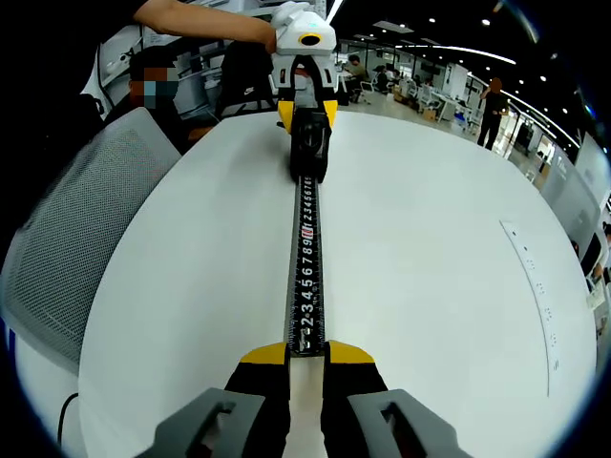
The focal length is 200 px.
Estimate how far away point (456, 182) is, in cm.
27.2
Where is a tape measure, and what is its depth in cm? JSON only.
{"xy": [306, 319], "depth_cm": 13.0}
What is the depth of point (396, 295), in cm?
15.5
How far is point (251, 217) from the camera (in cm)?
21.1
